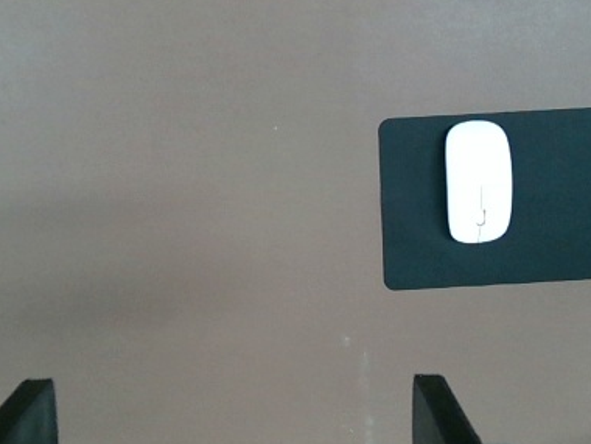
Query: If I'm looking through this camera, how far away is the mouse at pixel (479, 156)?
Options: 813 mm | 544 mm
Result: 544 mm
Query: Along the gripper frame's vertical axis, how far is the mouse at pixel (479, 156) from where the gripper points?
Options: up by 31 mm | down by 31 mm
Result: up by 31 mm
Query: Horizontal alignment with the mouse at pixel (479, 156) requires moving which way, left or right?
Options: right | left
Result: right
